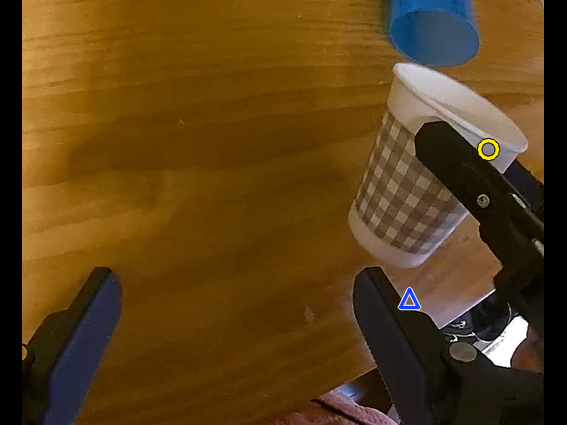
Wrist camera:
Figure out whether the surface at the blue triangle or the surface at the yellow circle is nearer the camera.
Looks like the surface at the yellow circle.
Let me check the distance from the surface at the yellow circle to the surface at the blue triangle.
Close to 0.143 metres.
